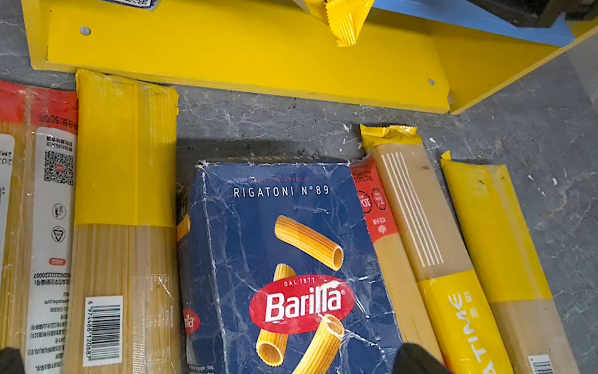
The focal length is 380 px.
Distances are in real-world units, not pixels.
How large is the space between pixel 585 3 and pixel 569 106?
20.09 inches

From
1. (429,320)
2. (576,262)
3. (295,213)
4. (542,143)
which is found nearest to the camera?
(295,213)

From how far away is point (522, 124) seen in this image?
2.038ft

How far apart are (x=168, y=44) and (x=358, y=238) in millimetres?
240

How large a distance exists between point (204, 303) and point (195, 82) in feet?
0.669

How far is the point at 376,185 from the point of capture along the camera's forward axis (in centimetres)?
39.9

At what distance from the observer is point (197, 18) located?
1.216ft

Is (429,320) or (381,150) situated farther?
(381,150)

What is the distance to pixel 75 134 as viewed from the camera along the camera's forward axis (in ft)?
0.870

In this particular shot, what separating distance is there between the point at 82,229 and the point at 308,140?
247 mm

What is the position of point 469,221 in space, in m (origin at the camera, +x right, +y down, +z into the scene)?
(0.180, 0.033, 0.479)

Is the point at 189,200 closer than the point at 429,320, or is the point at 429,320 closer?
the point at 189,200

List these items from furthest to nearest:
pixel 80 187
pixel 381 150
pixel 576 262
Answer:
pixel 576 262, pixel 381 150, pixel 80 187

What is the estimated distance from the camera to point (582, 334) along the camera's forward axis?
1.719 feet

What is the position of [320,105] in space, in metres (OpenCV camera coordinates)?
(0.020, -0.087, 0.438)

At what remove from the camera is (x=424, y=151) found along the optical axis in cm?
46.4

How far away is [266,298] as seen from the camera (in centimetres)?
26.3

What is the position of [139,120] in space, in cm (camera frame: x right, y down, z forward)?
(-13.2, -5.2, 28.7)

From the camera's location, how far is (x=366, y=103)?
1.549 ft

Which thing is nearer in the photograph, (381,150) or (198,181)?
(198,181)

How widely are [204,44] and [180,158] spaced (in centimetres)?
12.0

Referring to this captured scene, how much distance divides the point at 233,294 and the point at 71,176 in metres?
0.145

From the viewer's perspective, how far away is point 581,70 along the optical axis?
2.572 ft
